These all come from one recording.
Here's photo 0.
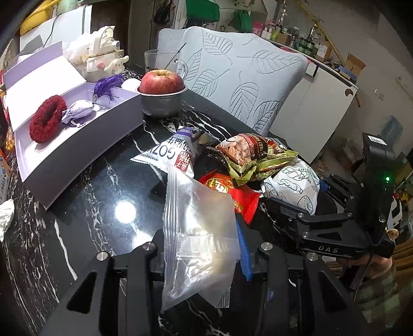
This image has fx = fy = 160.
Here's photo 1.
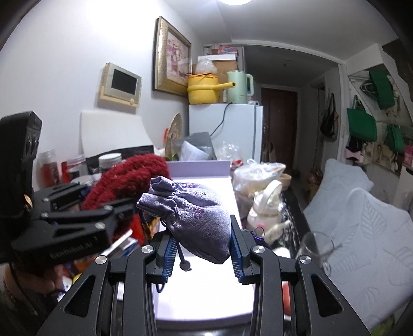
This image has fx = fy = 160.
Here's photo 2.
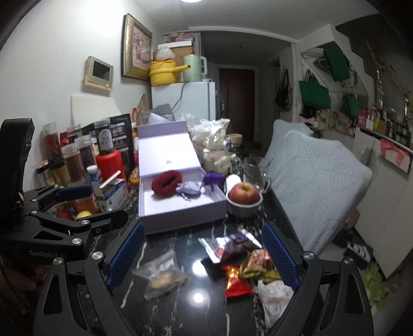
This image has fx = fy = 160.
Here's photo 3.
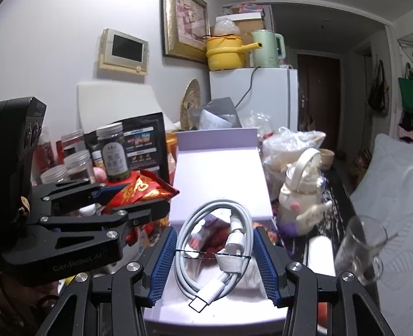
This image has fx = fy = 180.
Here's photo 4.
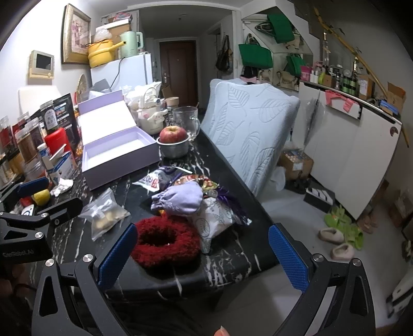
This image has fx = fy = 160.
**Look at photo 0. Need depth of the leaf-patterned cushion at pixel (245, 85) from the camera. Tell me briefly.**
Maybe 0.391m.

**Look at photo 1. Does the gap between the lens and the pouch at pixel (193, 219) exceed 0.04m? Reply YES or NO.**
YES

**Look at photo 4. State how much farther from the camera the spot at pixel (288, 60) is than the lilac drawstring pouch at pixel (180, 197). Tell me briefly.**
My estimate is 1.428m.

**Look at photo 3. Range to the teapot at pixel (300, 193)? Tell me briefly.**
0.332m or so.

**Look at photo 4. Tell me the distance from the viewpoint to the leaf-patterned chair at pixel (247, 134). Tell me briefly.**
The leaf-patterned chair at pixel (247, 134) sits about 0.516m away.

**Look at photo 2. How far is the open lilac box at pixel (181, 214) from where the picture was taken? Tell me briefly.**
The depth is 0.370m.

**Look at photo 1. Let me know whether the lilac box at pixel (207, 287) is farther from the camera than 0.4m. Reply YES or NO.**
NO

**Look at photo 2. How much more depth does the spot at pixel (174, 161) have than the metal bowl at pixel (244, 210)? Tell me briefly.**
That's about 0.203m.

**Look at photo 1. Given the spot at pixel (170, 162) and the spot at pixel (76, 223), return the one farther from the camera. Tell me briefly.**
Probably the spot at pixel (170, 162).

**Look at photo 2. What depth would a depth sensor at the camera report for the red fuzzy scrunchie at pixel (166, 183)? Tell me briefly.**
Its depth is about 0.507m.

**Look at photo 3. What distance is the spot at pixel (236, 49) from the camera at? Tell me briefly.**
0.862m from the camera.

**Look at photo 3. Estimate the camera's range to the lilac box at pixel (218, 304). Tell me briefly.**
Around 0.243m.

